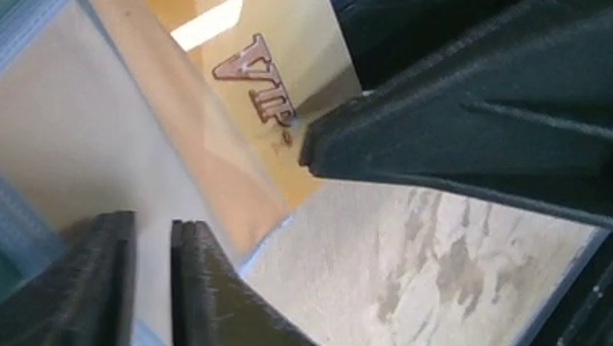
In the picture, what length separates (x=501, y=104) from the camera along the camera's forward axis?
16.0 centimetres

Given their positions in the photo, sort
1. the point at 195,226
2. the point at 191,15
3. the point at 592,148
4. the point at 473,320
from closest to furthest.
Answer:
the point at 195,226 < the point at 191,15 < the point at 592,148 < the point at 473,320

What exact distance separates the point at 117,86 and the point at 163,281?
0.052 meters

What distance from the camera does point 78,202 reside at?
0.504ft

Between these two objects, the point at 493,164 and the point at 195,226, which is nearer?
the point at 195,226

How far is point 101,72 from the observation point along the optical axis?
150 mm

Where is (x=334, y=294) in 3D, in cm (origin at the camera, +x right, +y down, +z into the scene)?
(0.8, 4.1, 25.0)

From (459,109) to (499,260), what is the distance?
205mm

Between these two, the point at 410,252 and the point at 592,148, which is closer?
the point at 592,148

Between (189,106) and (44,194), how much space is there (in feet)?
0.127

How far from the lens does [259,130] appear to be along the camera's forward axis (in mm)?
176

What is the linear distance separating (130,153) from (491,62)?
81 millimetres

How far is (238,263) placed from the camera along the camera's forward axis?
18.8 centimetres

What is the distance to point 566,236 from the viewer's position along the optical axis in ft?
1.336

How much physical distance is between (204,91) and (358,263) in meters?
0.115

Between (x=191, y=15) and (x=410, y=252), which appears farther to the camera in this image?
(x=410, y=252)

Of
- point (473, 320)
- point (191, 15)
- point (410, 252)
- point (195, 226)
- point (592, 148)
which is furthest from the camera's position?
point (473, 320)

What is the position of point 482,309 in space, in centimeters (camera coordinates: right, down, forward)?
(7.8, 6.2, 34.7)

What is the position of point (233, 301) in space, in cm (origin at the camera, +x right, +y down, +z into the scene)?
(-1.0, 1.7, 9.6)

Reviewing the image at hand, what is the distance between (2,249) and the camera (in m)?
0.144

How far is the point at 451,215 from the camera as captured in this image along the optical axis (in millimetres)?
302

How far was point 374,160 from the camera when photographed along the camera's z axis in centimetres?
16.3
